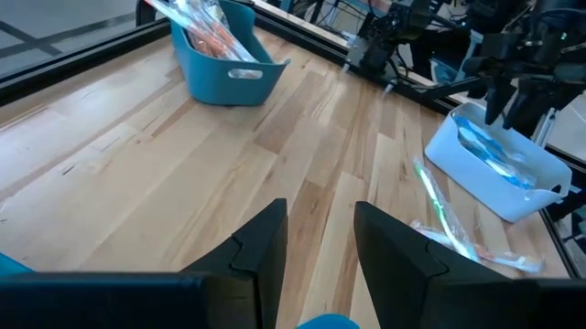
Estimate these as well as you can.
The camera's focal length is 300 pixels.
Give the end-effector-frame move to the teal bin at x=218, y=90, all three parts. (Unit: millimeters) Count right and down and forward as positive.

-115, -16, 317

